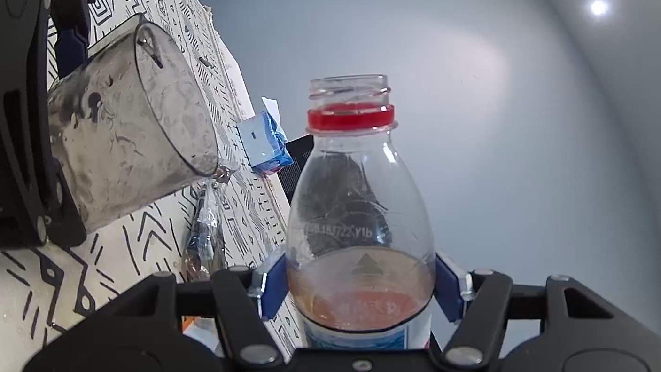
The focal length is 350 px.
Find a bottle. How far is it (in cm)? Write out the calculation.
Pixel: (360, 241)
Edges: (290, 213), (426, 211)
Apparent size = sqrt((426 - 290)^2 + (213 - 211)^2) = 136 px
Physical size ≈ 4.6 cm
Distance = focal length * physical size / apparent size = 350 * 4.6 / 136 = 11.8 cm
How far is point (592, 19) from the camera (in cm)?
177.0
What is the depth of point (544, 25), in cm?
196.5
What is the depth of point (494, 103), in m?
1.833
